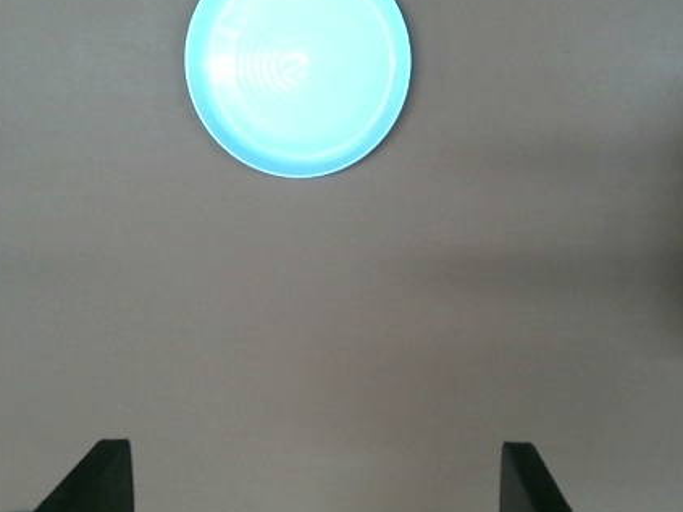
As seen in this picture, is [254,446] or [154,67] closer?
[154,67]

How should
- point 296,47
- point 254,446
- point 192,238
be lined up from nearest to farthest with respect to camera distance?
point 296,47, point 192,238, point 254,446

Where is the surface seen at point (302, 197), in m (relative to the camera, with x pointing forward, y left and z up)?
(0.551, 0.034, 0.051)

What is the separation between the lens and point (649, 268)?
1.796ft

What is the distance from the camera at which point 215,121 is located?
0.529 m

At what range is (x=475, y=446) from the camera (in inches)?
23.59

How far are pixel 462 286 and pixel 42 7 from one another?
1.423 ft

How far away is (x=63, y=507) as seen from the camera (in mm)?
120

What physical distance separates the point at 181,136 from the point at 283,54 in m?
0.114

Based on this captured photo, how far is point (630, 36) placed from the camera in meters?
0.502

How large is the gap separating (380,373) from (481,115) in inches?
9.89

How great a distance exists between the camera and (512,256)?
1.812ft

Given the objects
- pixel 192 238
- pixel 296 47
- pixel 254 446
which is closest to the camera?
pixel 296 47

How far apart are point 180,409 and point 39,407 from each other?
139mm

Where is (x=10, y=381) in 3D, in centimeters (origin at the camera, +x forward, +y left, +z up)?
(61.2, 32.0, -12.2)

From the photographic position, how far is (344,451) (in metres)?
0.609

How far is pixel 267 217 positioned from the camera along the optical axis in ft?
1.829

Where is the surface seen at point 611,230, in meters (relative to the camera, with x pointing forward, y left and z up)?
(0.542, -0.236, 0.023)

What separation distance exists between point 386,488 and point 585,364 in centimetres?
22.5

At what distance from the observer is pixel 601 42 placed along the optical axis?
1.656 ft

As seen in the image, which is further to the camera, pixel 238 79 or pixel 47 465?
pixel 47 465

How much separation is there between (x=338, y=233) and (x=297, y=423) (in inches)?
7.52
